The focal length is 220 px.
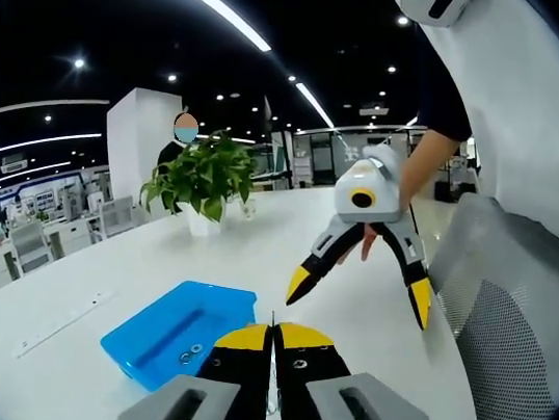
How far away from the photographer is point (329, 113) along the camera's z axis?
5.531 meters

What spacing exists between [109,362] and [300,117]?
6.148 meters

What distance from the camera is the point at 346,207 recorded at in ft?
0.790

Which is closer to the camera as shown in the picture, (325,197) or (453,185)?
(325,197)

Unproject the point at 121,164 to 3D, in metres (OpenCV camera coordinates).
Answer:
(-2.548, -0.785, 2.826)

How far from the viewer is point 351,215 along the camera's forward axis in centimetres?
24.7

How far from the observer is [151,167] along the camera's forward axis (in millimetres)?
2887

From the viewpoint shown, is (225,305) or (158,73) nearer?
(225,305)

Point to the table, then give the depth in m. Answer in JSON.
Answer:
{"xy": [283, 236], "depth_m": 0.630}

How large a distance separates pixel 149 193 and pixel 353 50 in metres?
3.916

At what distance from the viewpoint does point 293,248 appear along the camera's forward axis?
1.735 ft

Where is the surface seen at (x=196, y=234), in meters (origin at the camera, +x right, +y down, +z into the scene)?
(-0.287, 0.083, 0.722)

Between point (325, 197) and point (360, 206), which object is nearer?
point (360, 206)

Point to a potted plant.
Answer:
[203, 181]

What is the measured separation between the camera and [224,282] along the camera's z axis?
38.8 cm

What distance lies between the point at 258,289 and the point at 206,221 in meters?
0.414

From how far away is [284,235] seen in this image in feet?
2.092

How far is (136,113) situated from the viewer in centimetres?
256.9

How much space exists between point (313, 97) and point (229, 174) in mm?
4561
